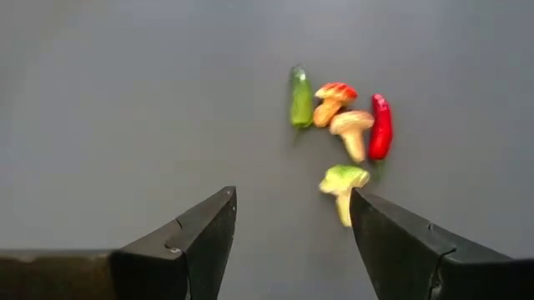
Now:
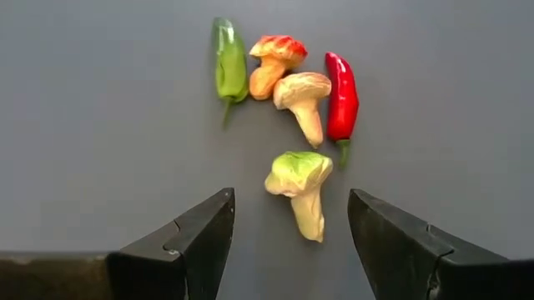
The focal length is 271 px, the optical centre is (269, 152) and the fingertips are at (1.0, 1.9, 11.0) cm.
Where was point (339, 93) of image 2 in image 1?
[379, 126]
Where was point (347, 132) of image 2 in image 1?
[382, 154]
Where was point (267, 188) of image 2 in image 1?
[320, 189]
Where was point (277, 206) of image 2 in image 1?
[326, 201]
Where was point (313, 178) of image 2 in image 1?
[354, 184]
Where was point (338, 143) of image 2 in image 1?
[375, 162]
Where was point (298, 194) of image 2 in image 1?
[342, 194]
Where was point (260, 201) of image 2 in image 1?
[314, 197]
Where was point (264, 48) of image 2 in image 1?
[326, 93]
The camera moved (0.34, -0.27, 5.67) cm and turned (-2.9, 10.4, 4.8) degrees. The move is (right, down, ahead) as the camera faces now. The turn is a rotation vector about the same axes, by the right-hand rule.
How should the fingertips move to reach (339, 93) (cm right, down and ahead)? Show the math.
Match in image 1: (379, 126)
Lens distortion: small
With the camera's turn undone = (379, 126) rotated by (2.9, -10.4, -4.8) degrees = (323, 107)
Disparity in x = 323 - 339 = -16 px
Pixels from centre = 323 - 269 = 54 px
Depth = (focal length * move right - pixels from centre * move ahead) / disparity = (271 * 0.34 - 54 * 5.67) / (-16) = (92.14 - 306.18) / (-16) = -214.04 / (-16) = 13.4 cm
Right of the camera = (x - centre x) * depth / focal length = (339 - 269) * 13.4 / 271 = 3.5 cm
Down from the camera = (y - centre y) * depth / focal length = (93 - 152) * 13.4 / 271 = -2.9 cm
Offset = (right, down, depth) - fingertips = (3.5, -2.9, 13.4) - (1.0, 1.9, 11.0) = (2.5, -4.8, 2.4) cm
If I closed now, would that point be between the fingertips? no
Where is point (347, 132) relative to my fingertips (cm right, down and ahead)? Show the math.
Match in image 1: (382, 154)
Lens distortion: small
With the camera's turn undone = (382, 154) rotated by (2.9, -10.4, -4.8) degrees = (327, 134)
Disparity in x = 327 - 347 = -20 px
Pixels from centre = 327 - 269 = 58 px
Depth = (focal length * move right - pixels from centre * move ahead) / disparity = (271 * 0.34 - 58 * 5.67) / (-20) = (92.14 - 328.86) / (-20) = -236.72 / (-20) = 11.8 cm
Right of the camera = (x - centre x) * depth / focal length = (347 - 269) * 11.8 / 271 = 3.4 cm
Down from the camera = (y - centre y) * depth / focal length = (132 - 152) * 11.8 / 271 = -0.9 cm
Offset = (right, down, depth) - fingertips = (3.4, -0.9, 11.8) - (1.0, 1.9, 11.0) = (2.4, -2.8, 0.8) cm
If I closed now, would that point be between the fingertips? no
